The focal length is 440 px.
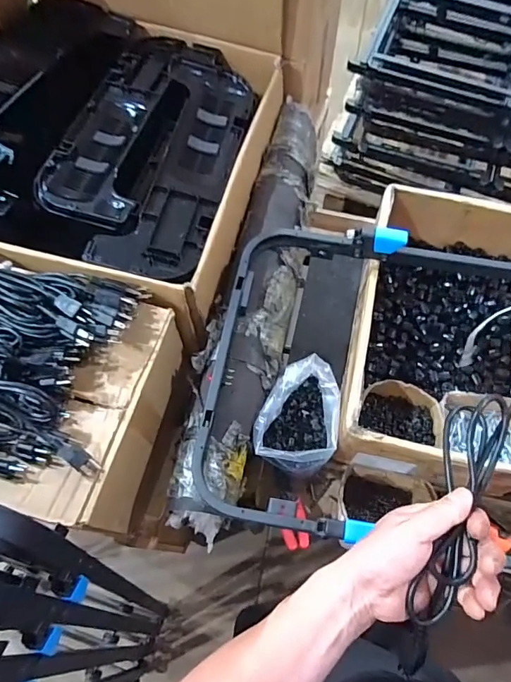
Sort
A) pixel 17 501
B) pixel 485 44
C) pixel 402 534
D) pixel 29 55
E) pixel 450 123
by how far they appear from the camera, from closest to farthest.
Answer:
pixel 402 534 → pixel 17 501 → pixel 29 55 → pixel 450 123 → pixel 485 44

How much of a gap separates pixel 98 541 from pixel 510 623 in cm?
137.2

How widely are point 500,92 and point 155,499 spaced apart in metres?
1.622

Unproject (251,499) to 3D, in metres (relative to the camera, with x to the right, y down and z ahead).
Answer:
(-0.008, 0.313, 0.816)

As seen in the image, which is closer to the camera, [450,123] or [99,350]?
[99,350]

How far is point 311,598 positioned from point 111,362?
1.462ft

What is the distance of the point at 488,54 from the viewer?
1879mm

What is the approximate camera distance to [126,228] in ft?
2.509

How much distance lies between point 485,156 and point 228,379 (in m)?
1.583

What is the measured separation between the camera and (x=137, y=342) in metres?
0.674

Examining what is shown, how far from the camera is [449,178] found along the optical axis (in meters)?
1.840

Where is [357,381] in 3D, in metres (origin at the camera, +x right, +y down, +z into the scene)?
(0.166, 0.071, 0.695)

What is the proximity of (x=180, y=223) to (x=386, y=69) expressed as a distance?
3.912ft

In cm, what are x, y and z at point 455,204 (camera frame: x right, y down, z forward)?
(39.4, -25.9, 87.5)

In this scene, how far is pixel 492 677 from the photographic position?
4.069 ft

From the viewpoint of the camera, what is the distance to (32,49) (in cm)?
87.2

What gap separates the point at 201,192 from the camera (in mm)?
775

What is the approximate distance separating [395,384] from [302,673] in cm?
58.4

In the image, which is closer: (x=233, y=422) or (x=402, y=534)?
(x=402, y=534)

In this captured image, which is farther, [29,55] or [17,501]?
[29,55]

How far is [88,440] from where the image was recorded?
60.7 cm

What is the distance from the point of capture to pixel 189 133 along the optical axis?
2.763 feet

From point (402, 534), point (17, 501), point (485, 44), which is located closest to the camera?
point (402, 534)
